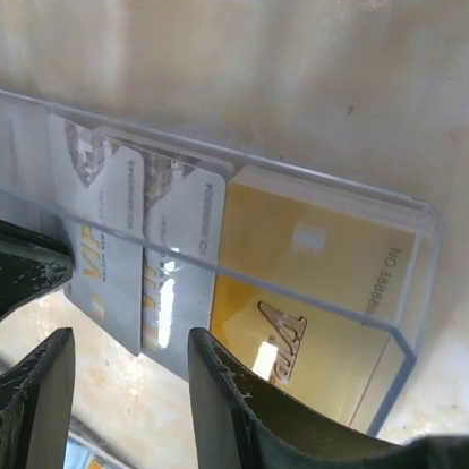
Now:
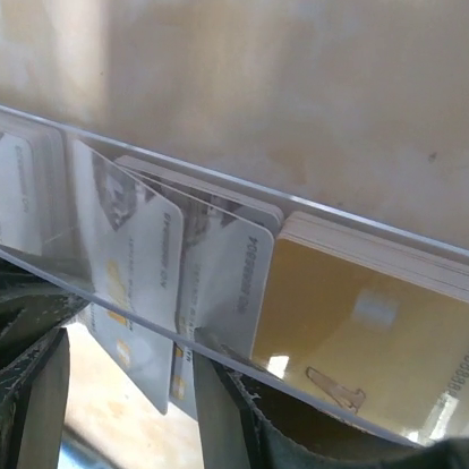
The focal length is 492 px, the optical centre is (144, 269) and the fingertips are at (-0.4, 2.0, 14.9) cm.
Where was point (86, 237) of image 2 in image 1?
[62, 200]
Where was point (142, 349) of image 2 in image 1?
[113, 296]
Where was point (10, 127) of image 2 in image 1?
[2, 104]
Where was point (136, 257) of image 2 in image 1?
[106, 211]
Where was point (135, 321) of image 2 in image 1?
[107, 270]
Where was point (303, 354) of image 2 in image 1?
[254, 289]
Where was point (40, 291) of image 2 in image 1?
[14, 251]
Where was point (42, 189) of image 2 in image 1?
[29, 162]
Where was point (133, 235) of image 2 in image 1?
[102, 189]
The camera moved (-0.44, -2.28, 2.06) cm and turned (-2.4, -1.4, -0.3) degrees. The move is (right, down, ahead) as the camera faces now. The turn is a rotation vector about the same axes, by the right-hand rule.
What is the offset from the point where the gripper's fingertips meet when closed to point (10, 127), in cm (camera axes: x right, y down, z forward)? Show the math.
In image 1: (2, 104)
Lens distortion: small
Without the rotation = (2, 104) rotated by (2.4, 1.4, 0.3) degrees = (14, 81)
Shift in y = 81 - 127 = -46 px
Pixels from centre = 81 - 269 = -188 px
Depth = (focal length · move down - pixels from centre · move ahead) / shift = (492 · (-2.28) - (-188) · 2.06) / (-46) = (-1121.76 - (-387.28)) / (-46) = -734.48 / (-46) = 16.0 cm
Right of the camera = (x - centre x) · depth / focal length = (10 - 144) · 16.0 / 492 = -4.4 cm
Down from the camera = (y - centre y) · depth / focal length = (127 - 269) · 16.0 / 492 = -4.6 cm
Offset = (right, down, depth) - fingertips = (-4.4, -4.6, 16.0) - (-0.4, 2.0, 14.9) = (-4.0, -6.6, 1.1) cm
Would the fingertips close on that exact spot? no
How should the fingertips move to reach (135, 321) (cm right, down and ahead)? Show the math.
In image 1: (107, 270)
Lens distortion: small
Without the rotation = (107, 270) rotated by (2.4, 1.4, 0.3) degrees = (119, 249)
Shift in y = 249 - 321 = -72 px
Pixels from centre = 249 - 269 = -20 px
Depth = (focal length · move down - pixels from centre · move ahead) / shift = (492 · (-2.28) - (-20) · 2.06) / (-72) = (-1121.76 - (-41.2)) / (-72) = -1080.56 / (-72) = 15.0 cm
Right of the camera = (x - centre x) · depth / focal length = (135 - 144) · 15.0 / 492 = -0.3 cm
Down from the camera = (y - centre y) · depth / focal length = (321 - 269) · 15.0 / 492 = 1.6 cm
Offset = (right, down, depth) - fingertips = (-0.3, 1.6, 15.0) - (-0.4, 2.0, 14.9) = (0.1, -0.4, 0.1) cm
Would the fingertips close on that exact spot? yes
